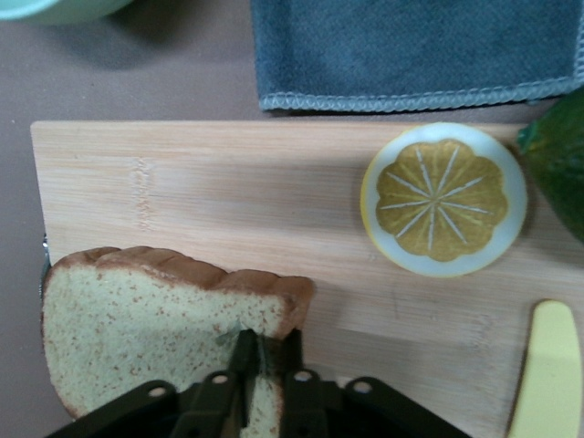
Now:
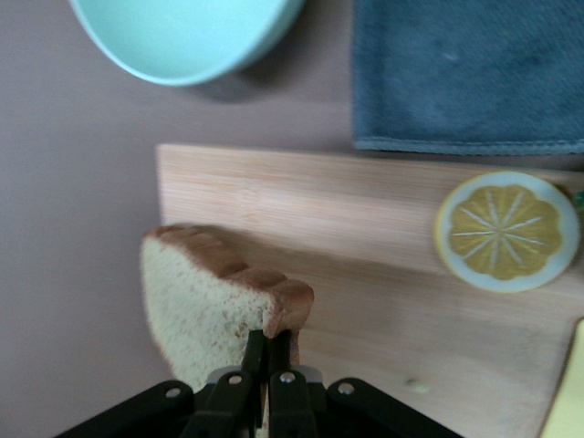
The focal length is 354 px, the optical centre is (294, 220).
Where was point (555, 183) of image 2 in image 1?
[495, 135]
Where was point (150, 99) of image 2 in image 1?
[23, 69]
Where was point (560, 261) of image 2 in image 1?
[508, 232]
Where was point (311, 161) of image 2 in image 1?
[211, 130]
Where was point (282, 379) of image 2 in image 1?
on the gripper
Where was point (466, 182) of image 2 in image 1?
[392, 140]
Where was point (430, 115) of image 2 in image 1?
[346, 65]
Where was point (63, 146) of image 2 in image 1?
out of view
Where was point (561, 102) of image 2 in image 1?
[494, 39]
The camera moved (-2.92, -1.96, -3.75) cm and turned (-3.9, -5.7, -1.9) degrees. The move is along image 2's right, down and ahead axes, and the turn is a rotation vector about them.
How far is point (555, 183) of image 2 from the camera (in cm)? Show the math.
In image 1: (495, 135)
Lens distortion: small
Corrected for the turn = (495, 135) rotated by (3.9, 5.7, 1.9) degrees = (553, 110)
Parallax in y = 110 - 183 = -73 px
Pixels from centre = 110 - 220 = -110 px
Depth = (focal length * move down - pixels from centre * move ahead) / parallax = (354 * (-1.96) - (-110) * (-3.75)) / (-73) = (-693.84 - 412.5) / (-73) = -1106.34 / (-73) = 15.2 cm
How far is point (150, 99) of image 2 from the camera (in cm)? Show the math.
In image 1: (23, 69)
Lens distortion: small
Corrected for the turn = (23, 69) rotated by (3.9, 5.7, 1.9) degrees = (73, 43)
Parallax in x = 73 - 150 = -77 px
Pixels from centre = 73 - 294 = -221 px
Depth = (focal length * move right - pixels from centre * move ahead) / parallax = (354 * (-2.92) - (-221) * (-3.75)) / (-77) = (-1033.68 - 828.75) / (-77) = -1862.43 / (-77) = 24.2 cm
